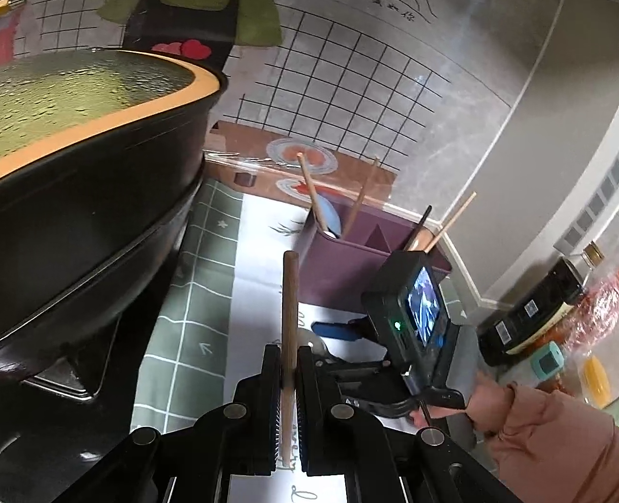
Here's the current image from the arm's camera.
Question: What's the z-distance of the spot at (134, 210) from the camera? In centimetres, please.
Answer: 11.4 cm

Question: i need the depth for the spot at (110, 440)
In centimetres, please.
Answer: 16.2 cm

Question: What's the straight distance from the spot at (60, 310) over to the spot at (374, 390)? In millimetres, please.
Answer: 213 mm

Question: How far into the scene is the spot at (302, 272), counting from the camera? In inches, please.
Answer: 13.0 in

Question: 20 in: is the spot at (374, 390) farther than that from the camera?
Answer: no

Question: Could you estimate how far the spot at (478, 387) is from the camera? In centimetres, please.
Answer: 23.3 cm

